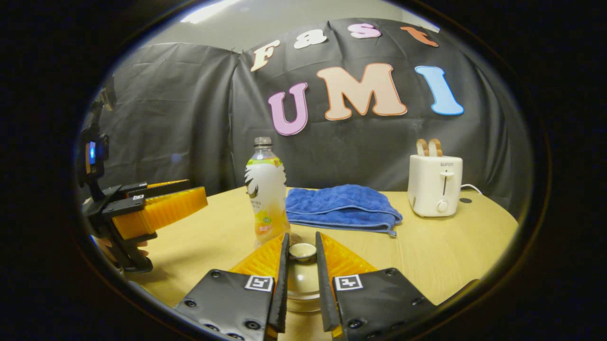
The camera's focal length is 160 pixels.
The depth at the toaster at pixel (434, 183) is 25 cm.
The towel at pixel (342, 207) has a depth from the camera of 34 cm.
The camera sees the lid knob at pixel (302, 250) at a depth of 12 cm.
Out of the point at (353, 205) and the point at (302, 193), the one further from the camera is the point at (302, 193).
The estimated depth of the point at (359, 250) from the camera is 23 cm.
The camera sees the point at (407, 236) at a depth of 23 cm.
